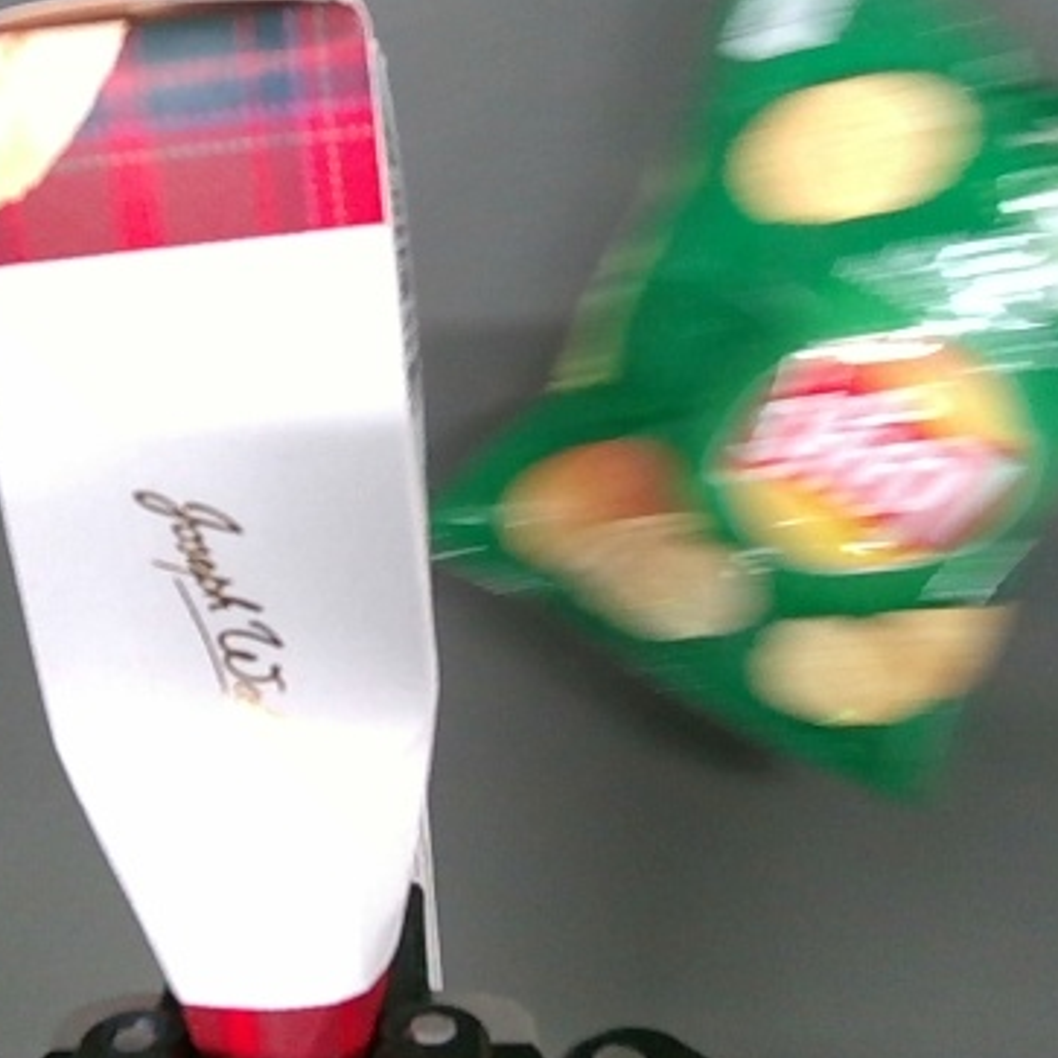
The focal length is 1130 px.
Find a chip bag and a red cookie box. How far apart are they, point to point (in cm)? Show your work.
Chip bag: at (843, 435), depth ≈ 27.5 cm
Red cookie box: at (187, 494), depth ≈ 10.7 cm
Gap across the image ≈ 13.3 cm
Depth gap = 27.5 - 10.7 = 16.8 cm
Total distance = √(gap across the image² + depth gap²) = √(13.3² + 16.8²) = 21.4 cm
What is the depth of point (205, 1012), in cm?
12.2
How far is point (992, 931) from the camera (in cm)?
38.7
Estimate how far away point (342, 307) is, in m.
0.102
